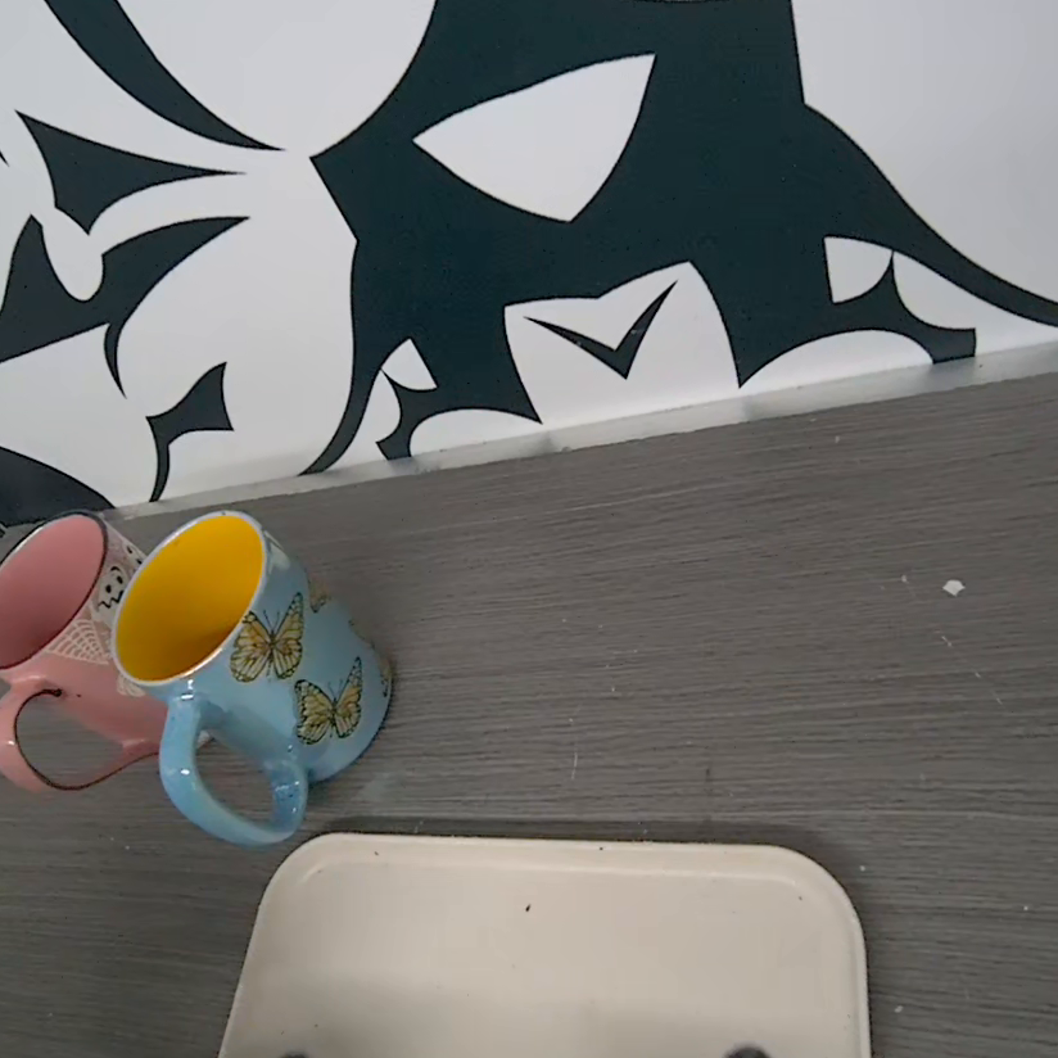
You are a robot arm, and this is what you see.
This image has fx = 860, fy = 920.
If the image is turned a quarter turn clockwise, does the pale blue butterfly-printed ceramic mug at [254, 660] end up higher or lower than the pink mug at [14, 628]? lower
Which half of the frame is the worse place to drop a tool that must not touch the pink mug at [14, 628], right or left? left
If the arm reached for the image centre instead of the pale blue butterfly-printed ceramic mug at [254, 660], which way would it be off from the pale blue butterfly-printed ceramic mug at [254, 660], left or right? right
